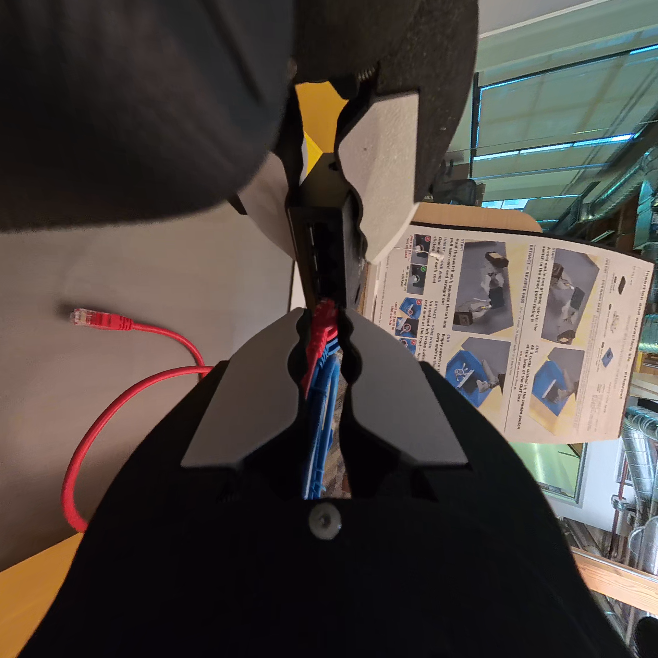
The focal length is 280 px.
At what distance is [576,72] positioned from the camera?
3023 mm

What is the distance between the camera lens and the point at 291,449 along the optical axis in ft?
0.234

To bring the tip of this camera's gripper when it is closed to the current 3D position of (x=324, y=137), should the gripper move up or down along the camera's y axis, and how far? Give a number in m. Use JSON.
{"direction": "up", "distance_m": 0.243}

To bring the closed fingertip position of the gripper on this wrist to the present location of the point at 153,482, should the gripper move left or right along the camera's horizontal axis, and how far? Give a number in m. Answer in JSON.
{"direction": "left", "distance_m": 0.037}

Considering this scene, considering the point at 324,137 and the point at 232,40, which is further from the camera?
the point at 324,137

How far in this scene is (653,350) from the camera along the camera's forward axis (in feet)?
9.881

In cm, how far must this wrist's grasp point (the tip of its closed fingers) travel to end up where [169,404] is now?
23.1

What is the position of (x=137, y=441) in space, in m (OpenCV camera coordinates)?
(-0.180, 0.106, 0.261)

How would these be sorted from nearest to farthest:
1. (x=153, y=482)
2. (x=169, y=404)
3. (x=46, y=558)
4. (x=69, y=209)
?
1. (x=69, y=209)
2. (x=153, y=482)
3. (x=46, y=558)
4. (x=169, y=404)

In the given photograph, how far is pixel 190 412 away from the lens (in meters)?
0.076

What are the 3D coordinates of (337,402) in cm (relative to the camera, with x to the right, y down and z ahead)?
(1.9, 16.4, 61.7)

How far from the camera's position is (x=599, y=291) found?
39.2 centimetres

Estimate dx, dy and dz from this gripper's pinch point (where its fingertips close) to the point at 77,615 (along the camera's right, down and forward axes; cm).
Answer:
(-3.8, 5.1, -10.2)

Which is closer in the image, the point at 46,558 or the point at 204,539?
the point at 204,539

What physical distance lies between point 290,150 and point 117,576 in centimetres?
12.3

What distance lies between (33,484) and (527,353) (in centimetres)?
52.6

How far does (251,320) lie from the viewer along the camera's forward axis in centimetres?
37.6

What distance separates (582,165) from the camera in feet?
15.027

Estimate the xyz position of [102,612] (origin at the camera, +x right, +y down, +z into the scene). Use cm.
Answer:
(-3.3, 4.1, 4.0)

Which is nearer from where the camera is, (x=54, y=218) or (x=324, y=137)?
(x=54, y=218)

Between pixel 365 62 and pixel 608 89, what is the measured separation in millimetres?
5227

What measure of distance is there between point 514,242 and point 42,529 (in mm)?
559

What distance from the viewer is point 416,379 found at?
8.7 centimetres

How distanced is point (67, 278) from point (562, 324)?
1.801 ft

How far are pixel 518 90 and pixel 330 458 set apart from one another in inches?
185.75

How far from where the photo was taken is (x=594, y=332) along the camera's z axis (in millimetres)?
398

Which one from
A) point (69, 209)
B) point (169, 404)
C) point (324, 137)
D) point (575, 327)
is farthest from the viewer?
point (575, 327)
